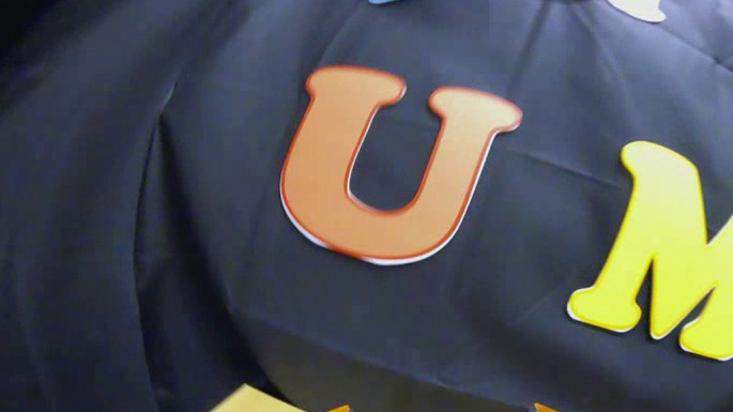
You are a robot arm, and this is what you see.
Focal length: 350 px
Q1. The point at [201, 237] vs the point at [652, 270], which is nearer the lens?
A1. It's the point at [652, 270].

Q2. Depth of the point at [666, 201] from the viewer?
A2. The depth is 310mm.

Q3. How far away does the point at [188, 184] sit from the point where this was shot?
A3. About 526mm.

Q4. Depth of the point at [612, 291] from the viewer?
A4. Somewhere near 326mm.

Q5. I want to know how far the point at [666, 201] is from the point at [188, 184].
A5. About 702mm, straight-line.

